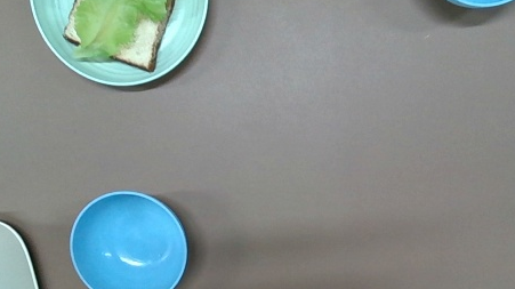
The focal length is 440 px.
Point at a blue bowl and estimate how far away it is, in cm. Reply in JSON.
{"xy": [127, 238], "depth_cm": 54.5}
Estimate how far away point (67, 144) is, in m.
0.533
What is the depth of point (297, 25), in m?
0.500
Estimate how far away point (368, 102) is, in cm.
51.3
